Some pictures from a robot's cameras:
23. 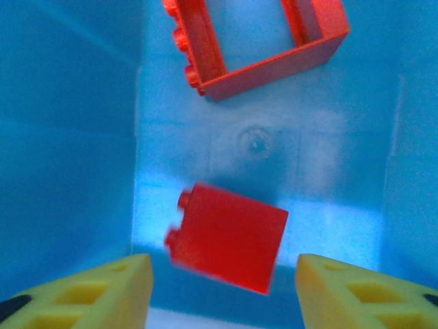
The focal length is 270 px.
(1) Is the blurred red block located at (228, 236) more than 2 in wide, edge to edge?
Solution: no
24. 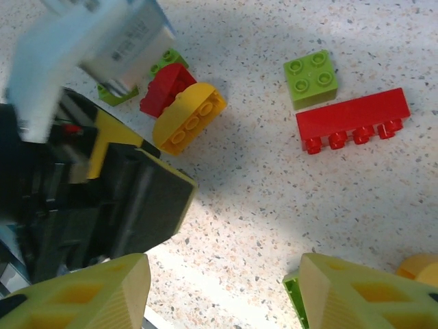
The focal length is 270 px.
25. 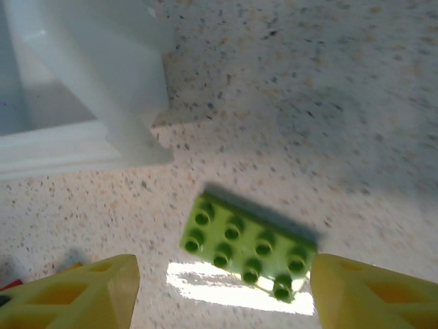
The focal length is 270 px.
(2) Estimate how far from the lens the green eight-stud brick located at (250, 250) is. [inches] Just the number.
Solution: 5.1
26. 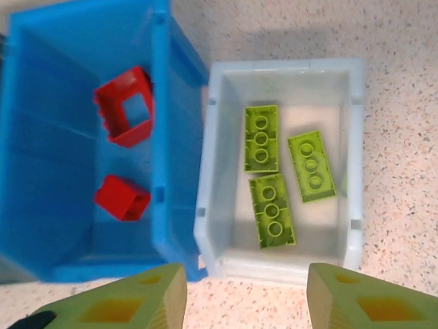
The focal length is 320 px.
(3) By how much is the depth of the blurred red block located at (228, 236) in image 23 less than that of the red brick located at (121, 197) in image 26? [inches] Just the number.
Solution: 7.8
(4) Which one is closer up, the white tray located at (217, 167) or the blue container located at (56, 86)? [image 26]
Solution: white tray
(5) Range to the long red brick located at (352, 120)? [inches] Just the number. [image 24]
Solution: 6.5
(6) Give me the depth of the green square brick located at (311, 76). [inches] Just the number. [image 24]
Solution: 7.5
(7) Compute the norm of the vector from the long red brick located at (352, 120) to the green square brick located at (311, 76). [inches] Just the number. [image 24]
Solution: 1.8
